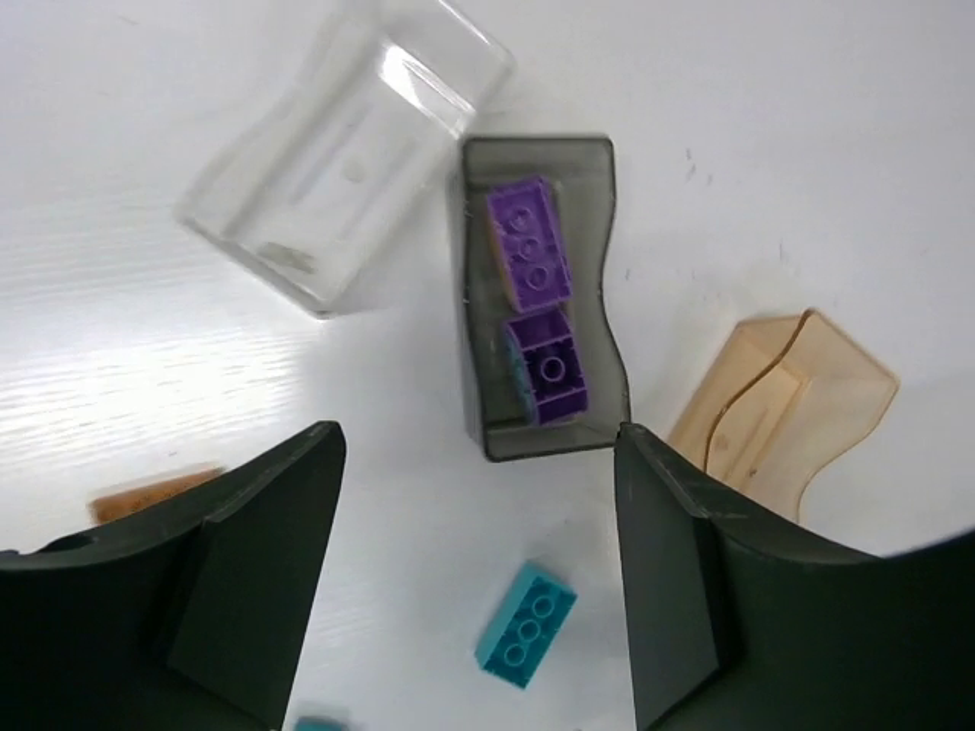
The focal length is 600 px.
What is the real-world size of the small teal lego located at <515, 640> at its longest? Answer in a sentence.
The longest visible dimension of the small teal lego located at <515, 640> is 2.6 inches.
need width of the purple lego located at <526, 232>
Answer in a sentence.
The width of the purple lego located at <526, 232> is 1.4 inches.
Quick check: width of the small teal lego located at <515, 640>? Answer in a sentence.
The real-world width of the small teal lego located at <515, 640> is close to 1.5 inches.
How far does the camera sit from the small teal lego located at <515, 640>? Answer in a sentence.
The small teal lego located at <515, 640> has a depth from the camera of 13.8 inches.
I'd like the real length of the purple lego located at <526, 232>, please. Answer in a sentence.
Lengthwise, the purple lego located at <526, 232> comes in at around 2.6 inches.
